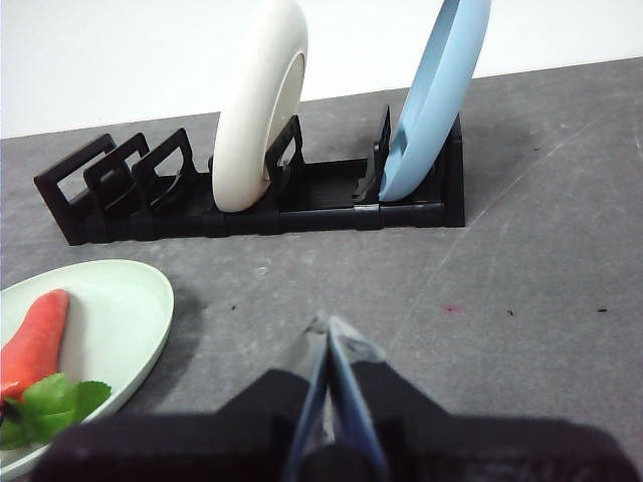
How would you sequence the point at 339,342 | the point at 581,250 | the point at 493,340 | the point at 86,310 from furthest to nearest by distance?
1. the point at 86,310
2. the point at 581,250
3. the point at 493,340
4. the point at 339,342

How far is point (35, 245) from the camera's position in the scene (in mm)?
502

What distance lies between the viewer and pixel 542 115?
1.805ft

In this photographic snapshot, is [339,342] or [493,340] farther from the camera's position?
[493,340]

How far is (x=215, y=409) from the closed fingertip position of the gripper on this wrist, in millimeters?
173

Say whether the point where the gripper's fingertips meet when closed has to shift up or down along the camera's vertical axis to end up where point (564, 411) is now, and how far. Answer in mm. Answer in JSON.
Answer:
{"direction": "down", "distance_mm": 62}

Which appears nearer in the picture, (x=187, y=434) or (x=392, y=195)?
(x=187, y=434)

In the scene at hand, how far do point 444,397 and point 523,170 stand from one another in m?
0.28

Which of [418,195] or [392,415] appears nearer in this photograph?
[392,415]

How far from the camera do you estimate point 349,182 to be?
490 mm

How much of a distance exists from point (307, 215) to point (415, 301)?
143 mm

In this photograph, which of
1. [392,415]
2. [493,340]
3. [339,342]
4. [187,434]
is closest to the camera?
[187,434]

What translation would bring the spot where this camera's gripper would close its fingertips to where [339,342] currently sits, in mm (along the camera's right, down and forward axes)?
(2, -1, -24)

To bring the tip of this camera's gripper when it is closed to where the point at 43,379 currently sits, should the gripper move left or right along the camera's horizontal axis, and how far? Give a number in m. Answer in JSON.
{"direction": "left", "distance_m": 0.159}

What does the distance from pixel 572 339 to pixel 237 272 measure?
253mm

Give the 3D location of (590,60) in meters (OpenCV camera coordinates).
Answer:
(0.395, -0.271, 0.688)

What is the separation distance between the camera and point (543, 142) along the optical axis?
1.608 ft

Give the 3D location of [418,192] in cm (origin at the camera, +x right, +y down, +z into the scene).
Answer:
(7.7, -4.1, 39.3)

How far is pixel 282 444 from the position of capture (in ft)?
0.22

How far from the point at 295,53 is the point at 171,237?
221 millimetres

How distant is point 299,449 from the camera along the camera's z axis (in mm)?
83

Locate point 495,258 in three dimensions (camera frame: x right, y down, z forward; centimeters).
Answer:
(12.5, 1.4, 34.1)

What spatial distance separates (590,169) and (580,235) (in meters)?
0.11

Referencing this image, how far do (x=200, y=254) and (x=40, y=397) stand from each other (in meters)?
0.19

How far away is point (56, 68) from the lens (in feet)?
2.75

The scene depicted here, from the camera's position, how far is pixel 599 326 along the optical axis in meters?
0.27

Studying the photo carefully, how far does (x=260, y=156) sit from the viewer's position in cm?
37.7
